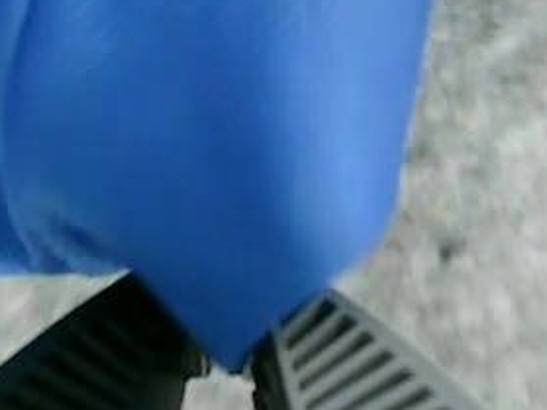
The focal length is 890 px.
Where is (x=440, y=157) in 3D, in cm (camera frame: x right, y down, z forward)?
(2.5, -0.7, 13.4)

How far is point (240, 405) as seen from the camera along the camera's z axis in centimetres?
15.7

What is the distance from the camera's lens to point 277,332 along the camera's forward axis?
109 mm

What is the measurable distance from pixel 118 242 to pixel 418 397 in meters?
0.042

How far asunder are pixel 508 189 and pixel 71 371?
0.072 metres

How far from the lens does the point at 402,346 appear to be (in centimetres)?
10.5

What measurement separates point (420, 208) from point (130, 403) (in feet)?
0.190

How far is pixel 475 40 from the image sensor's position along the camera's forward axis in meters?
0.124

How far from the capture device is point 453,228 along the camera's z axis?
0.459 ft

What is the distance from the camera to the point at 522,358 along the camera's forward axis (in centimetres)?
15.3

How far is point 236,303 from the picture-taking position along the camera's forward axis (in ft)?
0.368

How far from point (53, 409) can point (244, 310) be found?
0.089ft

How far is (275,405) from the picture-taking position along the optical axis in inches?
4.03

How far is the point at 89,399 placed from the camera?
0.098m

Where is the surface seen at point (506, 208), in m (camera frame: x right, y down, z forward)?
(0.036, 0.000, 0.139)

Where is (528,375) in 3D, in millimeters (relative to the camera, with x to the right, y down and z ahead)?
(43, 28, 155)
